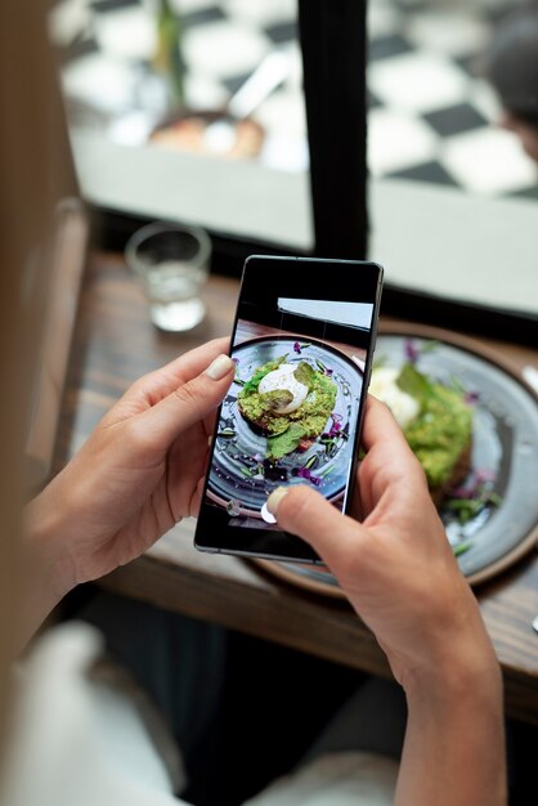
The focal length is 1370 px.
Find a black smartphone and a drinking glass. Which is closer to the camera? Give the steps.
Black smartphone: pixel (290, 399), depth ≈ 71.5 cm
Drinking glass: pixel (171, 272), depth ≈ 96.8 cm
Comparison: 71.5 < 96.8
Closer: black smartphone
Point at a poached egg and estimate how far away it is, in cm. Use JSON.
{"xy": [393, 395], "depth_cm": 83.4}
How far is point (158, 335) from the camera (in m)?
0.968
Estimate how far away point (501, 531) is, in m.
0.818
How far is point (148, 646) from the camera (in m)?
0.887
